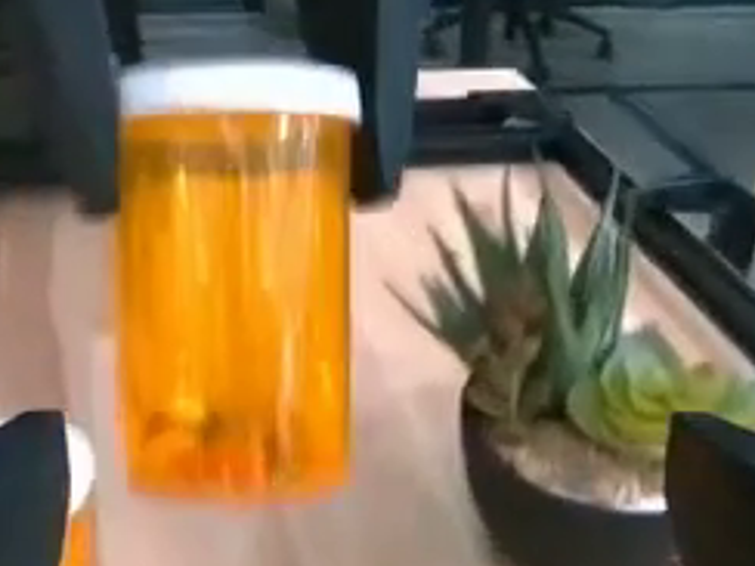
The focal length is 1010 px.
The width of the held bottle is 4 centimetres.
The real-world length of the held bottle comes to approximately 7 centimetres.
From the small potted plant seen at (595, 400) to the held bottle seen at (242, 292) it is 22 centimetres.
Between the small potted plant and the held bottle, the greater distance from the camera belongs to the small potted plant.
